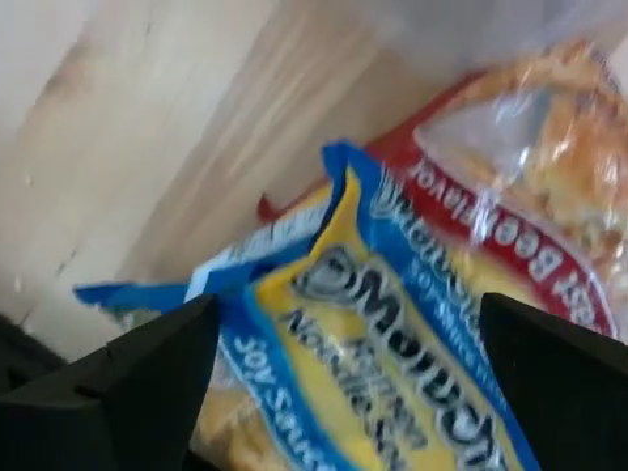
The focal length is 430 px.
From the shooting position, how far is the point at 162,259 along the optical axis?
0.145 m

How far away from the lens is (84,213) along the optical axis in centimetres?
14.0

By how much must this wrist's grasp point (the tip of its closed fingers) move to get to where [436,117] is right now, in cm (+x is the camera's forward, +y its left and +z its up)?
(2.1, -2.8, 5.7)

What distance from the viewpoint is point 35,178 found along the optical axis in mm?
136

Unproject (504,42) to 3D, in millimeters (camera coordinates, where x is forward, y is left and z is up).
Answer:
(136, -61, 62)

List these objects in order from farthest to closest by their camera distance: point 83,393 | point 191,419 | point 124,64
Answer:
point 124,64 > point 191,419 > point 83,393

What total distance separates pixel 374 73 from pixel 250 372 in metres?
0.099

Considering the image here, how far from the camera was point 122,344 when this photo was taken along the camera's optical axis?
0.075 metres

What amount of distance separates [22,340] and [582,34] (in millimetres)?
216

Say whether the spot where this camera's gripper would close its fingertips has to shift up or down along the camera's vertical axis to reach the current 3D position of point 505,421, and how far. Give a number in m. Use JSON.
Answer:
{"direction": "down", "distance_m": 0.035}

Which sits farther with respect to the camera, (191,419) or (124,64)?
(124,64)

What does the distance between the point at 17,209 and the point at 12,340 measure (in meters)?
0.046

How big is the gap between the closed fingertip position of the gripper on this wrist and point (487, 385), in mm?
48

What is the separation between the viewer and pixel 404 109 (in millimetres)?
138

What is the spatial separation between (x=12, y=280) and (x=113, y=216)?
4.4 cm

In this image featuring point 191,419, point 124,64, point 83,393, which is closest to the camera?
point 83,393

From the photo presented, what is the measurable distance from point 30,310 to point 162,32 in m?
0.106

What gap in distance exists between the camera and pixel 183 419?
0.275ft

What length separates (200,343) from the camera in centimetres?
9.1

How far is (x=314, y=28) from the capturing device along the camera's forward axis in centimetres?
13.0

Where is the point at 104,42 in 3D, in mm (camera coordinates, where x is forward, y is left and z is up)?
(128, 64, 59)

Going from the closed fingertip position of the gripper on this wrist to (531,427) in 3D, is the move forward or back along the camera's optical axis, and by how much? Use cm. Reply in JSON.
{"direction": "back", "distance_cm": 2.4}

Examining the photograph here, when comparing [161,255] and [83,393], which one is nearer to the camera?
[83,393]

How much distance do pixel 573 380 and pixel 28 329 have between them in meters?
0.167

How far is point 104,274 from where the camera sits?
0.146 m

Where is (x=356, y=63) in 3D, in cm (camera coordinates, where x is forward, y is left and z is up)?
(13.4, -1.3, 5.4)
